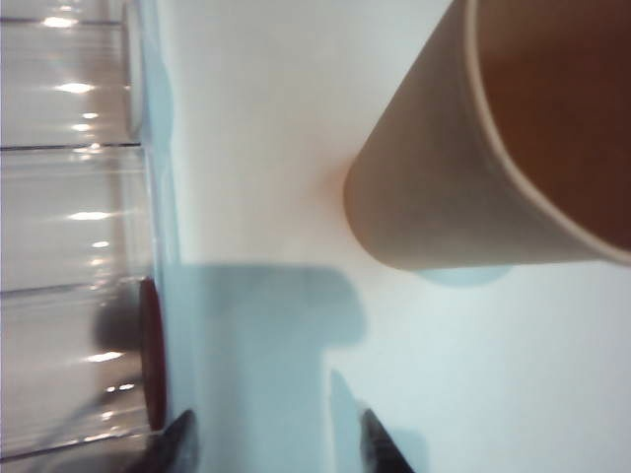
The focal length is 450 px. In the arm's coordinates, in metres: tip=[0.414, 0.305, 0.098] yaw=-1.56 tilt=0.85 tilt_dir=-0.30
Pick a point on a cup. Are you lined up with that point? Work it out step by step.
Cup: pixel (494, 162)
Spot straight below the gripper: (242, 389)
Gap right in the picture ≈ 0.024 m
Gap up in the picture ≈ 0.043 m
Picture right, in the arm's axes = (cos(yaw), sin(yaw)) = (cos(-1.56), sin(-1.56)) = (0.011, -1.000)
Picture up, in the arm's axes = (-sin(yaw), cos(yaw)) = (1.000, 0.011)
Move = gap right × picture right + gap up × picture up = 0.024 × (0.011, -1.000) + 0.043 × (1.000, 0.011) = (0.043, -0.024) m
New position = tip + move = (0.414, 0.305) + (0.043, -0.024) = (0.457, 0.281) m
Distance to move = √(0.043² + (-0.024)²) = 0.049 m
Lined up (within 0.02 m)? 0.049 ≥ 0.02, so no
